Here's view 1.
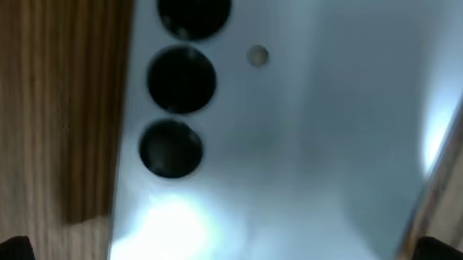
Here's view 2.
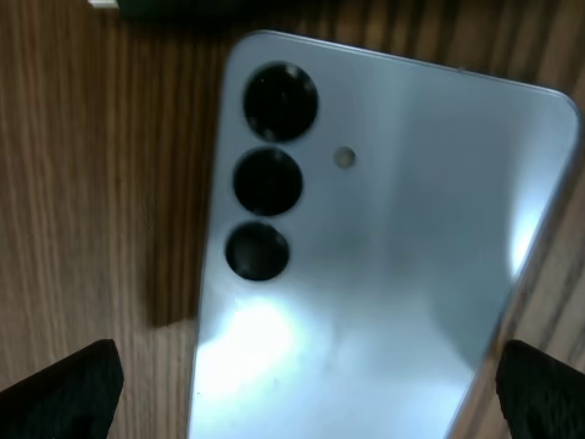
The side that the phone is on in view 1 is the right.
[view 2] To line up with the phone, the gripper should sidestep right.
